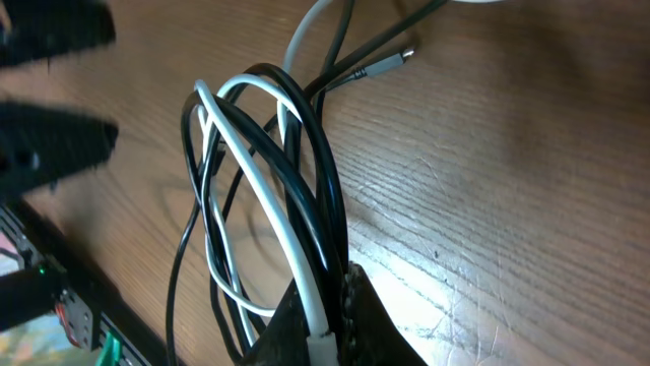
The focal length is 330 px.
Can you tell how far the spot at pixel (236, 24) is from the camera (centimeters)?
22.3cm or so.

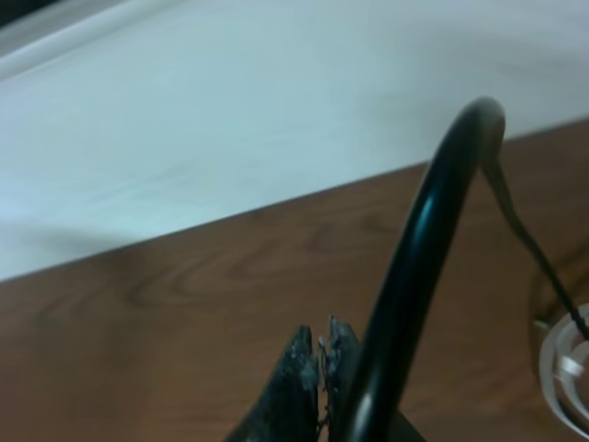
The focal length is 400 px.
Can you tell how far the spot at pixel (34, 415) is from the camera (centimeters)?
65.7cm or so.

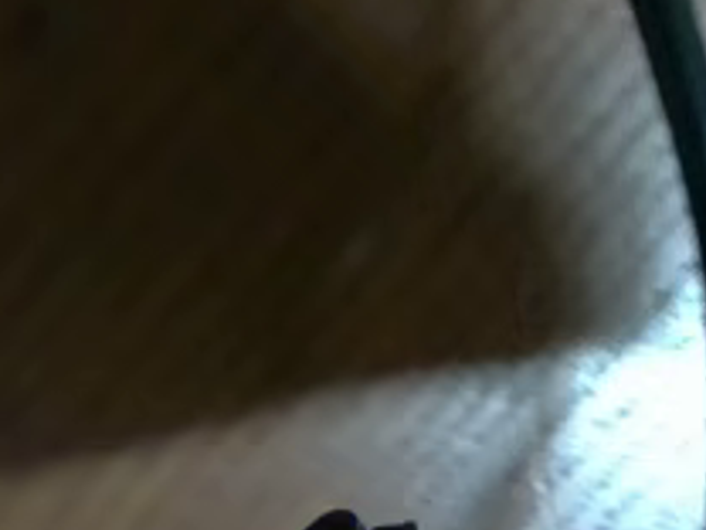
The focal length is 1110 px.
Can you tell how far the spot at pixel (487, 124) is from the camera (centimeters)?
11.2cm or so.

